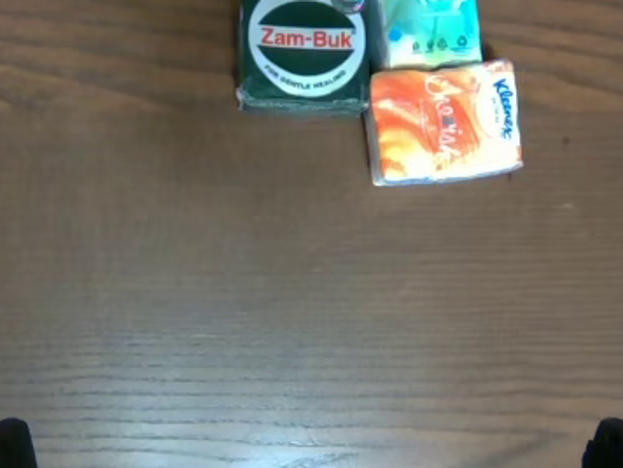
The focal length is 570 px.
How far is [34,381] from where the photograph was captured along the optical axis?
0.279 meters

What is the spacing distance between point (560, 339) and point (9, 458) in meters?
0.295

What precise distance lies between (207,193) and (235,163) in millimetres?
21

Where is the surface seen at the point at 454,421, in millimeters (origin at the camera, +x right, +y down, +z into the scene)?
(78, 102, 307)

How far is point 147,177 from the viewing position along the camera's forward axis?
28.7 cm

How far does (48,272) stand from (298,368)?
13.5 cm

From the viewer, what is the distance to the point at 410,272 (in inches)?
11.97

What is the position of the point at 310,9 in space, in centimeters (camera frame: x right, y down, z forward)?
(-0.1, -10.6, 27.3)

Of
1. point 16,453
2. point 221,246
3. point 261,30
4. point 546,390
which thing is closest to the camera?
point 16,453

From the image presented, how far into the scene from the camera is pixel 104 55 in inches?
11.20

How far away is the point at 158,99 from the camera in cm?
28.8

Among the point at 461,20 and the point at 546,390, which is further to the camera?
the point at 546,390

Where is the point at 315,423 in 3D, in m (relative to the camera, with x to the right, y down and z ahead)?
(0.002, 0.100, 0.297)

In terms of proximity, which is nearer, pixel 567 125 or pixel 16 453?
pixel 16 453

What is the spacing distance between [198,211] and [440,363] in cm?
15.2

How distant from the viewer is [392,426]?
0.302 metres

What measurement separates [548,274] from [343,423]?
0.456 feet

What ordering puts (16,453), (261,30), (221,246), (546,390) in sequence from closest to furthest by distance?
(16,453), (261,30), (221,246), (546,390)

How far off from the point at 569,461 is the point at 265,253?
0.208m

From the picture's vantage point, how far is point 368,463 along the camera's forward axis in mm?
301

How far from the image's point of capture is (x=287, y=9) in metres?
0.272

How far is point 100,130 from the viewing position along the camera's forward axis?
284mm

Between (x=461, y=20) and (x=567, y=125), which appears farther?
(x=567, y=125)
